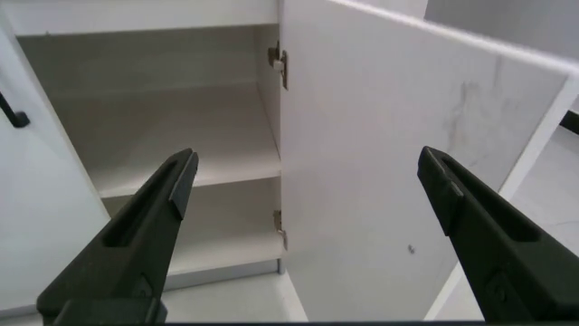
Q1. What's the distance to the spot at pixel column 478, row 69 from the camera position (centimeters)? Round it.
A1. 18 cm

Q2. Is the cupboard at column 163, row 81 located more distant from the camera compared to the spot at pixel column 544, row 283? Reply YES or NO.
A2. YES

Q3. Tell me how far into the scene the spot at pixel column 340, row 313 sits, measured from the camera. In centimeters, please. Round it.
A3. 48 cm

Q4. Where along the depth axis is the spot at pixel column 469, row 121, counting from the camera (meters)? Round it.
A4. 0.19 m

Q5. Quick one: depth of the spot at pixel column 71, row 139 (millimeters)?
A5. 729 mm

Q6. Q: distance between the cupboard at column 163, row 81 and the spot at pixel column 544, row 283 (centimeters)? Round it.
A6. 101 cm

